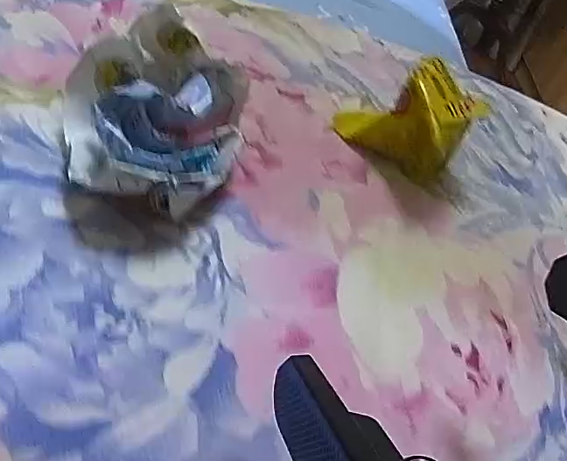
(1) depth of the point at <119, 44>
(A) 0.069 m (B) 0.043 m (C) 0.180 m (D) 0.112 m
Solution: C
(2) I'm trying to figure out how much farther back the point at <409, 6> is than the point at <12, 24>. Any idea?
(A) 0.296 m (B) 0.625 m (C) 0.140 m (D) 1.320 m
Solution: A
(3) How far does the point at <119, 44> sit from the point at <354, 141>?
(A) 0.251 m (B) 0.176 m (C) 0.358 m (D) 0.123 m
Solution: D
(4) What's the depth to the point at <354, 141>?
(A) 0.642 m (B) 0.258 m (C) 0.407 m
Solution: B
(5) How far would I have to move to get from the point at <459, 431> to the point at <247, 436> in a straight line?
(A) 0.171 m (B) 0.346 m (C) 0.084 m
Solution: C
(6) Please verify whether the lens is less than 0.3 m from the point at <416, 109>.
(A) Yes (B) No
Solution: A
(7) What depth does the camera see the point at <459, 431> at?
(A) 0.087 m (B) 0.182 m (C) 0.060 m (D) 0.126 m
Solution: B
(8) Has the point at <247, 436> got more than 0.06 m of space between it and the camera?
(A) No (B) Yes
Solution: B
